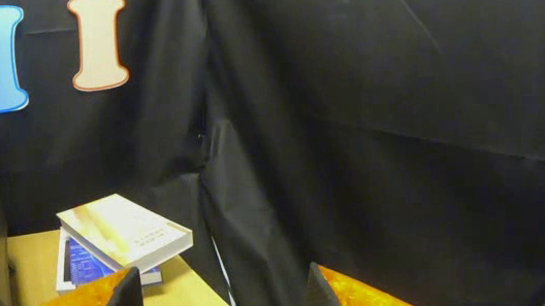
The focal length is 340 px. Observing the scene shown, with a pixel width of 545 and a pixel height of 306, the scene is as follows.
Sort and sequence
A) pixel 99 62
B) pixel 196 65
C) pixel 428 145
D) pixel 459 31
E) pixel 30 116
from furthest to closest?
pixel 196 65, pixel 99 62, pixel 30 116, pixel 428 145, pixel 459 31

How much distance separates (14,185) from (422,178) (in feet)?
3.10

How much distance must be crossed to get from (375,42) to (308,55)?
6.19 inches

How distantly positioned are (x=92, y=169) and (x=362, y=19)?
797 mm

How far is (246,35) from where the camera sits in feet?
2.58

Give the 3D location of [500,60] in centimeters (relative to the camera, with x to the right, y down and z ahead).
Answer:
(37.4, -15.8, 41.5)

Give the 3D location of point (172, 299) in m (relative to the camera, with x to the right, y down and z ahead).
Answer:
(-0.180, 0.323, 0.552)

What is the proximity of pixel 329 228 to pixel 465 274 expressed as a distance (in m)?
0.35

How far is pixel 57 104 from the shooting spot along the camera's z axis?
69.1cm

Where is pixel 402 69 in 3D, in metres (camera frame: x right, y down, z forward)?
(0.235, -0.163, 0.537)

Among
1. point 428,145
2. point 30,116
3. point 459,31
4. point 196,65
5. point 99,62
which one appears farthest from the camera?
point 196,65

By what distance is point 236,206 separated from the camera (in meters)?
0.97

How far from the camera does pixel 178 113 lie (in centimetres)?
94.1

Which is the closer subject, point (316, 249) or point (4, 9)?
point (4, 9)

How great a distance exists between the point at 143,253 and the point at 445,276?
604 mm

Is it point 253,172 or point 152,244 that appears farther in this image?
point 253,172

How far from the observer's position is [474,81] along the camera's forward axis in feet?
1.50

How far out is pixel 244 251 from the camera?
0.97 meters

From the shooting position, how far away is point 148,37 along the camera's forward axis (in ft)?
2.80

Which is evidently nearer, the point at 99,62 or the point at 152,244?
the point at 152,244

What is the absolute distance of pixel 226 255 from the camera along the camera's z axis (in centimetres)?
100.7

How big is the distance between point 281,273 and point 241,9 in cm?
85.5

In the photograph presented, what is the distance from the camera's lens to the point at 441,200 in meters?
0.56
